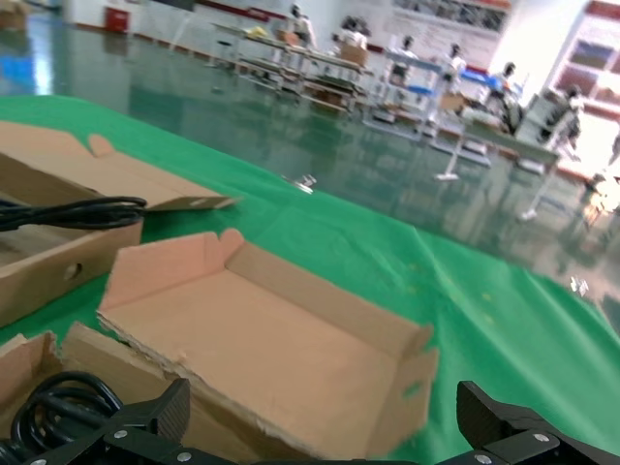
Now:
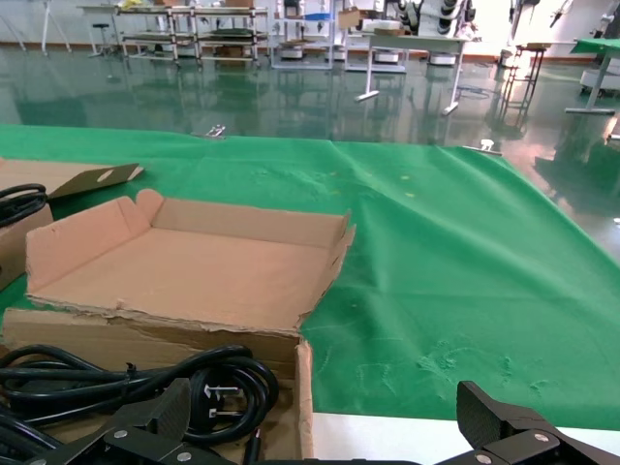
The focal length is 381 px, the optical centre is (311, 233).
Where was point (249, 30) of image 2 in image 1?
[352, 84]
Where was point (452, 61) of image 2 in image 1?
[541, 169]
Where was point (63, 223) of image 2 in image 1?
[152, 246]
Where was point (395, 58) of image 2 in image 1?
[483, 149]
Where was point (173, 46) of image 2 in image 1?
[280, 78]
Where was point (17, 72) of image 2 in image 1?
[142, 61]
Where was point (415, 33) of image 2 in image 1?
[512, 134]
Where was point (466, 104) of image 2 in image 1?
[543, 215]
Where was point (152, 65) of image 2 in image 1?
[255, 88]
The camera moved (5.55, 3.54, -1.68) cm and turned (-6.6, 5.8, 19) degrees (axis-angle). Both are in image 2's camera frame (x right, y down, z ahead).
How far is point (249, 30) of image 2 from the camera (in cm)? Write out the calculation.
In image 1: (352, 84)
Lens distortion: small
With the camera's turn undone = (352, 84) rotated by (6.6, -5.8, -19) degrees = (254, 32)
Parallax in x = 254 − 249 = 5 px, too small to triangulate
Depth ≈ 329.2 cm
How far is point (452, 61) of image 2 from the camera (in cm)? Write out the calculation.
In image 1: (541, 169)
Lens distortion: small
With the camera's turn undone = (541, 169) rotated by (6.6, -5.8, -19) degrees = (460, 63)
Parallax in x = 460 − 452 = 8 px, too small to triangulate
Depth ≈ 332.5 cm
